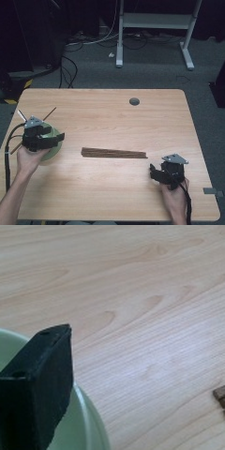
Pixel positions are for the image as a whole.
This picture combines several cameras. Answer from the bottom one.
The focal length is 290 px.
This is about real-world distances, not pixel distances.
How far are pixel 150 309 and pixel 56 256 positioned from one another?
0.355ft

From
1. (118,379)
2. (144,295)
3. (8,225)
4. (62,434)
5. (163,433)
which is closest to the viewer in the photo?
(62,434)

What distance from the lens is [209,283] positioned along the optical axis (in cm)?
28.3

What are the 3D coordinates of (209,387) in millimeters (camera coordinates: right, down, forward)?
(75, 38, 218)

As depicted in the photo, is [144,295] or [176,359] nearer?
[176,359]

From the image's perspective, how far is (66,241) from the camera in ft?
0.978

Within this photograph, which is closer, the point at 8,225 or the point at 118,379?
the point at 118,379

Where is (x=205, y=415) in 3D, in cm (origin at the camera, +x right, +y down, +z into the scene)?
(6.8, 5.6, 20.5)

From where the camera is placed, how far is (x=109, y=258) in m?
0.290

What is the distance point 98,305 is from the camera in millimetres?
254

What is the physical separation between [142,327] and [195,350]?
4.8 centimetres

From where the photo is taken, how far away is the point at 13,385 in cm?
7.1

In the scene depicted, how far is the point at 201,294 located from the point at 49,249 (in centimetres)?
15.7

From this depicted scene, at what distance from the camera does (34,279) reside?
0.867ft

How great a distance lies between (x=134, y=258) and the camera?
29.3 cm

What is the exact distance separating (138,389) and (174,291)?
0.359 ft

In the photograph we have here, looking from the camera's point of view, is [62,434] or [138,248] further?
[138,248]

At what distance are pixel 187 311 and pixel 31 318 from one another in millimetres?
137

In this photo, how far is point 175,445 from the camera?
192mm

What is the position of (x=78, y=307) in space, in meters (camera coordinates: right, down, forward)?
(-0.029, -0.026, 0.250)

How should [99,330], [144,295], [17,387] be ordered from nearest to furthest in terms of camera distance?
[17,387] < [99,330] < [144,295]

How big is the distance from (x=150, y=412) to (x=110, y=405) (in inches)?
1.12

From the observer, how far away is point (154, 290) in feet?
0.887
